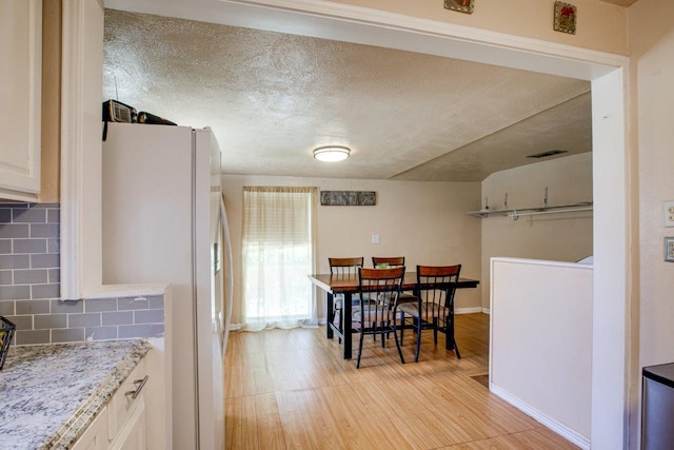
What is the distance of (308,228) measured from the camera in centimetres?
467

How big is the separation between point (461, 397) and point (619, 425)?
1157 mm

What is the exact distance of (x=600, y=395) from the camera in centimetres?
162

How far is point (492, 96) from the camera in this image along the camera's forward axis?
202 centimetres

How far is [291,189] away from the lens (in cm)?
459

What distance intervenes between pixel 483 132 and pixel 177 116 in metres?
2.34

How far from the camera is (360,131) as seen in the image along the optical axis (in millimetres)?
2652

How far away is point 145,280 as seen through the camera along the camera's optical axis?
133cm

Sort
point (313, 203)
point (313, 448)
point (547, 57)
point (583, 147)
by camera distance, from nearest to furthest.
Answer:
point (547, 57) → point (313, 448) → point (583, 147) → point (313, 203)

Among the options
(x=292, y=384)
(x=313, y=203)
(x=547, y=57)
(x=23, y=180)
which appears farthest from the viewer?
(x=313, y=203)

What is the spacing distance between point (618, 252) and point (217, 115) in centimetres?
243

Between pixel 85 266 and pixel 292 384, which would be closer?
pixel 85 266

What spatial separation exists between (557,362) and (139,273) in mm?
2426

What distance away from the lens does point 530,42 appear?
4.36 ft

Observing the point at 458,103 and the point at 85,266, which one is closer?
the point at 85,266

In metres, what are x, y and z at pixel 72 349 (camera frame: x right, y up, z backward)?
(-0.85, -0.40, -1.06)

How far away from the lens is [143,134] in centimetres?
134

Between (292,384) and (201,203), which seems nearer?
(201,203)

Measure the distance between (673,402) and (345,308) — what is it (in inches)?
98.0

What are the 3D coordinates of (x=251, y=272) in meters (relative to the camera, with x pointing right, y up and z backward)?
(-1.16, -0.64, -4.45)

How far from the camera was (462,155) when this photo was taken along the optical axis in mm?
3686

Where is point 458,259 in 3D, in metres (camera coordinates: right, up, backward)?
(1.96, -0.56, -5.29)

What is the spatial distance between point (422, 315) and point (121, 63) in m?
3.13
